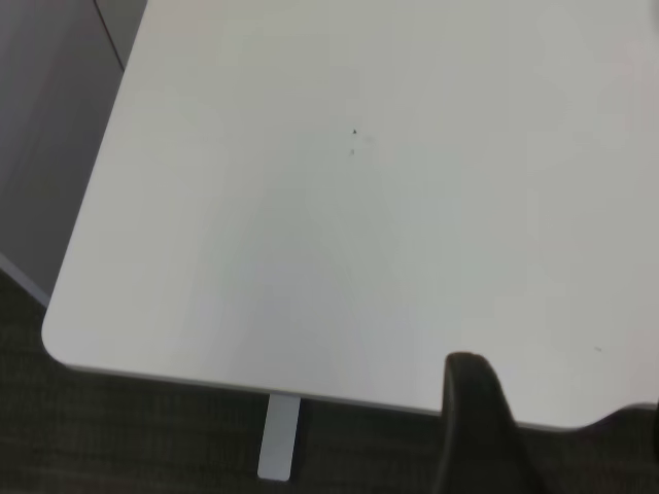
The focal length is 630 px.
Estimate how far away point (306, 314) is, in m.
0.497
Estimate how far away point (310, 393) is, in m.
0.471
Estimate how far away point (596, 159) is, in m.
0.551
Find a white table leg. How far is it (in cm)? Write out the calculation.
Location: (278, 443)
Endpoints: (262, 435), (294, 440)
Size in the image = √((294 − 262)² + (440 − 435)²) = 32 px
True size ≈ 6.9 cm
Depth = focal length × true size ÷ size in the image = 630 × 6.9 ÷ 32 = 135.8 cm
